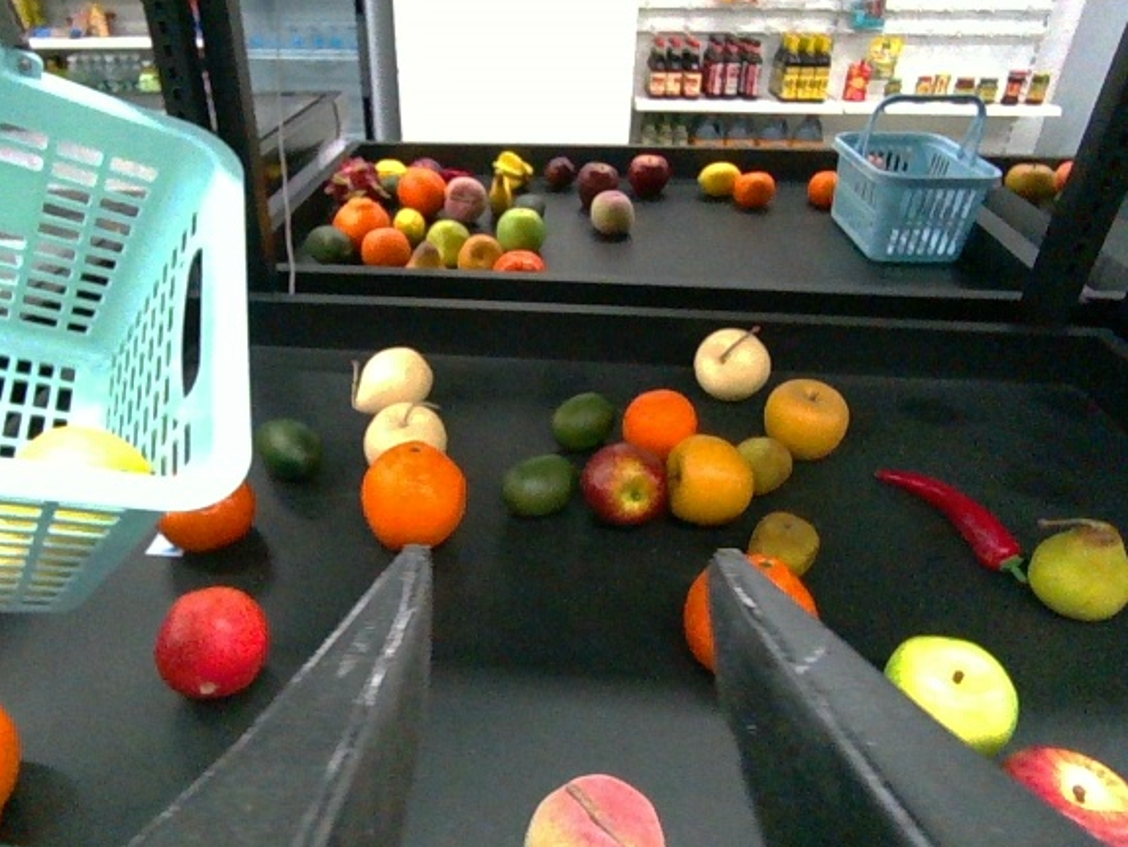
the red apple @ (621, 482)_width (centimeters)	8
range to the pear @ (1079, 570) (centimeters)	62
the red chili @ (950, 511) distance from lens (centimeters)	76
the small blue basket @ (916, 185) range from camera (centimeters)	139
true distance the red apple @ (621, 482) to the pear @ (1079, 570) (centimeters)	38
